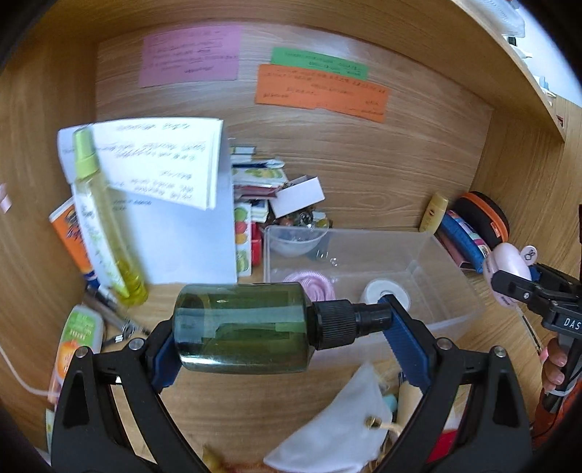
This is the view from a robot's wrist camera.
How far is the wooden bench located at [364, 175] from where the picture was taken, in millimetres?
353 millimetres
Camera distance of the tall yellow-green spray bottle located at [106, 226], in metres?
0.168 metres
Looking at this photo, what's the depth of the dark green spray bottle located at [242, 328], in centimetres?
8.1 centimetres
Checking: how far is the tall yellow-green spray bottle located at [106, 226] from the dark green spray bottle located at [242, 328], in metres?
0.194 metres
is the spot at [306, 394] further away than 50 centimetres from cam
no
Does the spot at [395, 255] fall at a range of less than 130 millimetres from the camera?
no
